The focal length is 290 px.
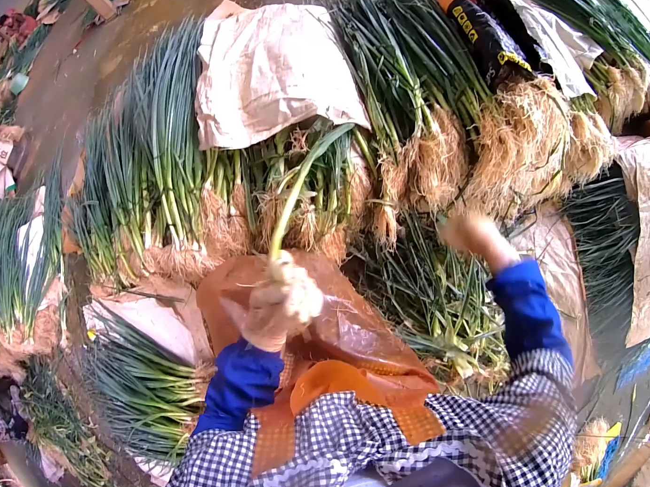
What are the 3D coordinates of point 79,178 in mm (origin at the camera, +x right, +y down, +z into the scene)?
(-1320, -343, 1105)

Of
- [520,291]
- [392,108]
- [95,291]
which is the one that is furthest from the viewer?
[95,291]

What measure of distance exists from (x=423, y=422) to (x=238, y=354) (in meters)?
0.273

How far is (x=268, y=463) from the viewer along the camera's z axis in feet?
0.707

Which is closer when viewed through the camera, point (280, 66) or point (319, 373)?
point (319, 373)

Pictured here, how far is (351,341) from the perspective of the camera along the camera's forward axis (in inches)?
20.27

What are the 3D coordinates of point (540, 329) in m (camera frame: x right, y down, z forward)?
(0.332, 0.135, 0.339)

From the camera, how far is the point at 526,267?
0.390 metres

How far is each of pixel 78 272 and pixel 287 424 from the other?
1443 millimetres

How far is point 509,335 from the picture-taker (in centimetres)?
39.3

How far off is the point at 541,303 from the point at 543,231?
23.07 inches

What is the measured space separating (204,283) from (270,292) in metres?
0.304

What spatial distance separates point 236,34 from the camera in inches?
24.24

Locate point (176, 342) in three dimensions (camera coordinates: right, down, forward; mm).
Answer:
(-518, 349, 877)

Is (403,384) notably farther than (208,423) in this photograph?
Yes

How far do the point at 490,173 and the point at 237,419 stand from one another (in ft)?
2.092

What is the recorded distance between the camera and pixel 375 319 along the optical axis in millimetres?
547

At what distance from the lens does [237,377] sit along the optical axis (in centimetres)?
37.0

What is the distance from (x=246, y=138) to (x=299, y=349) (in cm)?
45.0

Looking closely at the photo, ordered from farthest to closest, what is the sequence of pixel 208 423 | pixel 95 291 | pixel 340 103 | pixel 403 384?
pixel 95 291
pixel 340 103
pixel 403 384
pixel 208 423

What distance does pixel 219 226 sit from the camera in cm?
60.7

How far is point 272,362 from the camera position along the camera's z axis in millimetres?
396

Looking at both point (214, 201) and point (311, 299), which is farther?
point (214, 201)
